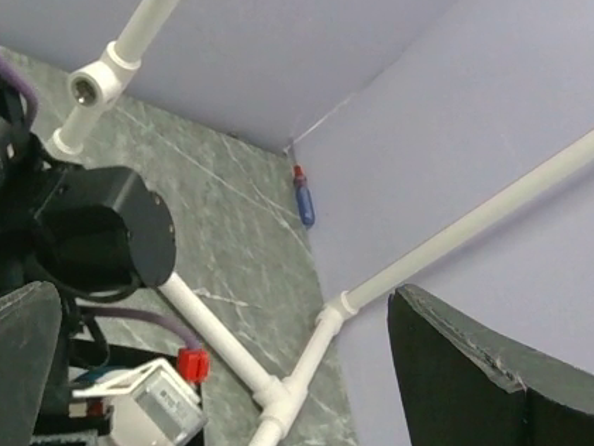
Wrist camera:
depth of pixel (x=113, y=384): 35 centimetres
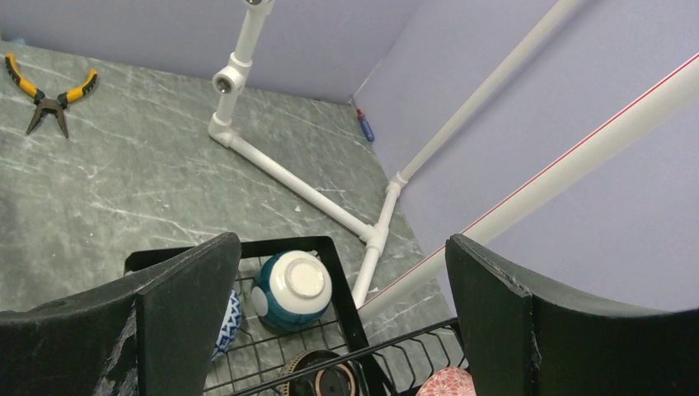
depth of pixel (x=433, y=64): 78 centimetres
